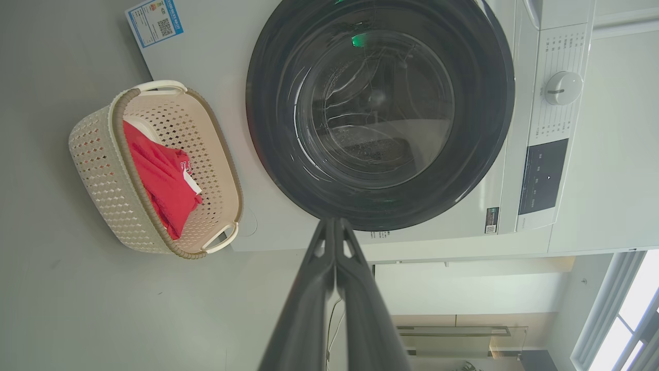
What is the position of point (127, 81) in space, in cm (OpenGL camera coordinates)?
(-38.4, 21.9, -45.8)

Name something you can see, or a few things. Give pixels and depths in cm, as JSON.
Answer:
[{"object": "clothes", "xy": [162, 178], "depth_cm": 42.3}, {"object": "basket", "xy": [103, 175], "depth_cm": 33.3}, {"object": "door", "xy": [381, 113], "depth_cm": 50.8}]

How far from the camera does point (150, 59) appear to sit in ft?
1.542

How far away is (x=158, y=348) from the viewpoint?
0.519m

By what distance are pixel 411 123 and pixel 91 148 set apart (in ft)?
1.693

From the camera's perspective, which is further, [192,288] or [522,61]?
[192,288]

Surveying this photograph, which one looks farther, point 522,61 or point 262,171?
point 262,171

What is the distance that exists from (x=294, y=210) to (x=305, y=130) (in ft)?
0.625

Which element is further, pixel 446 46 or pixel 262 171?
pixel 262 171

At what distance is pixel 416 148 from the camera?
515 mm

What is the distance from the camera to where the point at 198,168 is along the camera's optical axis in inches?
20.83

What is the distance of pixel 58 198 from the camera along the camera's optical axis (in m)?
0.335

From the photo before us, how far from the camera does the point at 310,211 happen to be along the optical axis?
55.5cm

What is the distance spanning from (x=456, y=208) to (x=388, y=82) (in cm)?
30.0

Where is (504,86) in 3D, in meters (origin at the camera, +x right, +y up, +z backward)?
(0.277, 0.177, -0.394)

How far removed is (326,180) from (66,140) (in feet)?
1.391

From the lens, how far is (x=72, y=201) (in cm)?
35.4

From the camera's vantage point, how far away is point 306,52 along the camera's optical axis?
1.424ft
